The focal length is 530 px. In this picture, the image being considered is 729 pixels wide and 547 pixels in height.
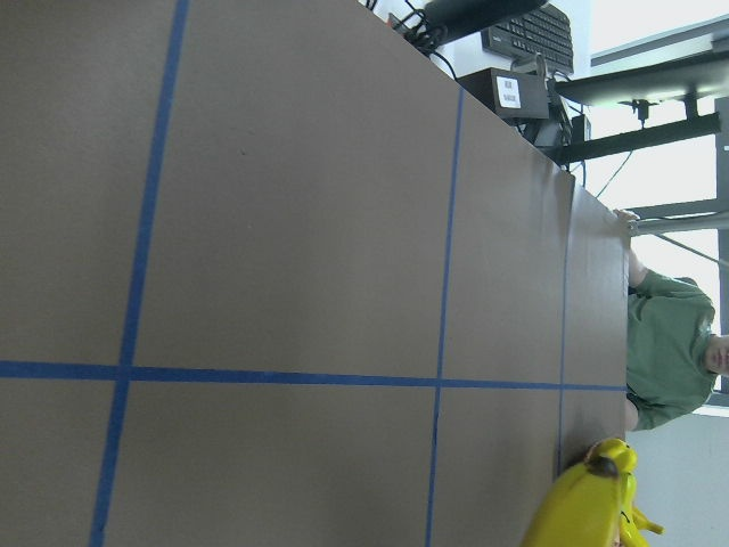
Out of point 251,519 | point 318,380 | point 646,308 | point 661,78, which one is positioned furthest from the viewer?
point 646,308

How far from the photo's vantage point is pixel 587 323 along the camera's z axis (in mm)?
1068

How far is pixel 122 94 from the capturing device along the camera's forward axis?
370 mm

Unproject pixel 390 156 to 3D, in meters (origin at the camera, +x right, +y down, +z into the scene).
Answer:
(0.029, -0.135, 0.598)

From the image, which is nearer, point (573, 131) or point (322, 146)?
point (322, 146)

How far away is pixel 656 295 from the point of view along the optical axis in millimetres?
1925

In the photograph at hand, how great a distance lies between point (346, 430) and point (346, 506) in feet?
0.248

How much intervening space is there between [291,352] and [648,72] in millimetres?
727

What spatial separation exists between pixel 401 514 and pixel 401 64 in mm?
517

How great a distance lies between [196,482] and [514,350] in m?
0.551

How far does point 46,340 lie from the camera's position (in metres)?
0.330

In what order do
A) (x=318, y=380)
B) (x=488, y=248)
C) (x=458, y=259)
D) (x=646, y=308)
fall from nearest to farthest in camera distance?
(x=318, y=380) < (x=458, y=259) < (x=488, y=248) < (x=646, y=308)

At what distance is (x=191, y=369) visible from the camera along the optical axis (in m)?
0.404

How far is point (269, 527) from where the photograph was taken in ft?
1.495

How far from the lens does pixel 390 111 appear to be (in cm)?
60.0

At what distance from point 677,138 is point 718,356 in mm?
1182

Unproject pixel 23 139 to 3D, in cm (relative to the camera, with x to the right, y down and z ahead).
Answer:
(-20.9, -8.4, 32.3)

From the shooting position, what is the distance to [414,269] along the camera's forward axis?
2.054 feet

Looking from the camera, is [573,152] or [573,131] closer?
[573,152]

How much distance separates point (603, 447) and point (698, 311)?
118.8 centimetres

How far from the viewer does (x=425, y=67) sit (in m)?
0.656

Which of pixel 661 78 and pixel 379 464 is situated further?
pixel 661 78

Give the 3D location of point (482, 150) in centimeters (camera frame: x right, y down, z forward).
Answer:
(16.9, -18.0, 76.1)
